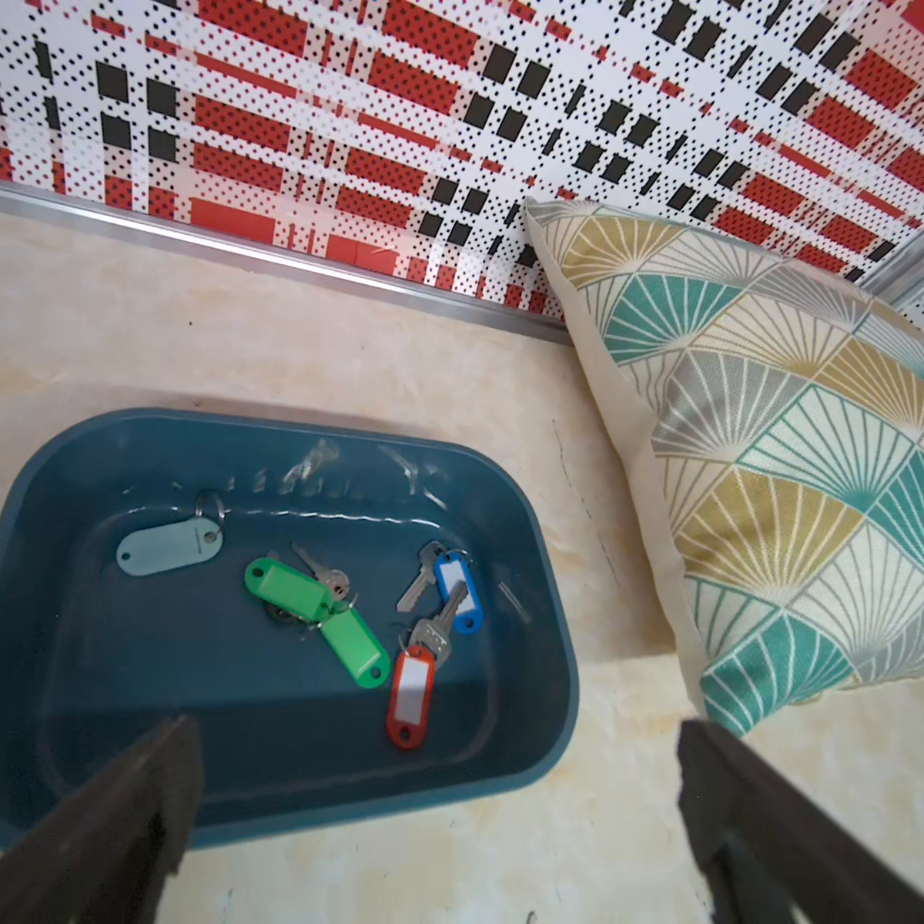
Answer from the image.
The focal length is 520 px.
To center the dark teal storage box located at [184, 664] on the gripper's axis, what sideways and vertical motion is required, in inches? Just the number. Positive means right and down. -4.7, 4.2
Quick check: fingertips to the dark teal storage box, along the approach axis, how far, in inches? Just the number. 4.6
